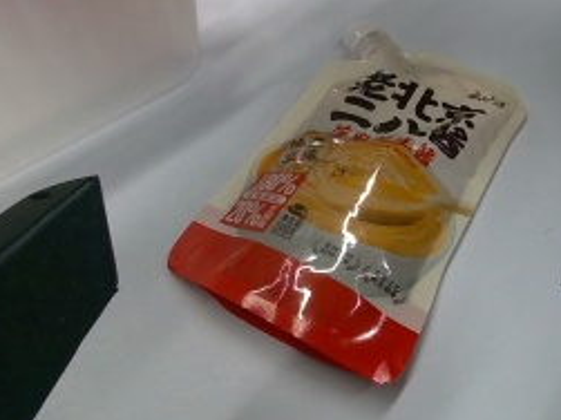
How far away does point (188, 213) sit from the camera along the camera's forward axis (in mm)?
196

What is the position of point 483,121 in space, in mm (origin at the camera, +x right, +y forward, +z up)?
(86, 200, 37)

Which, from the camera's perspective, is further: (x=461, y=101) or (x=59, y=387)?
(x=461, y=101)

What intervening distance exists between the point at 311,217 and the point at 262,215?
0.059ft

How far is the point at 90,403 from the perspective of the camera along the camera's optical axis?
153mm

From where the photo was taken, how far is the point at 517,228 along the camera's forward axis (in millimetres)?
185

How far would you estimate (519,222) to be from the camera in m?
0.19

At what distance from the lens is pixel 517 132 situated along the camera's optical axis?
0.698 feet

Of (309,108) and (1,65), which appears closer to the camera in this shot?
(1,65)

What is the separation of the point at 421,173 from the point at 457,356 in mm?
67

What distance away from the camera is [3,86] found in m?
0.18

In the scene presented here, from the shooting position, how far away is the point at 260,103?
0.770 feet

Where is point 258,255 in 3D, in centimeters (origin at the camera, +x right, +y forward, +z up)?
(-0.7, 16.2, -1.5)

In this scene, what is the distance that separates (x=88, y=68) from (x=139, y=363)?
12.0 cm

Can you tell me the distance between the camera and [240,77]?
24.8cm

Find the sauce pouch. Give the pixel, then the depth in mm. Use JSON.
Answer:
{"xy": [358, 199], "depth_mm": 170}

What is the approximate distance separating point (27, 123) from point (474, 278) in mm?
185

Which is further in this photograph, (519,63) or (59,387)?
(519,63)
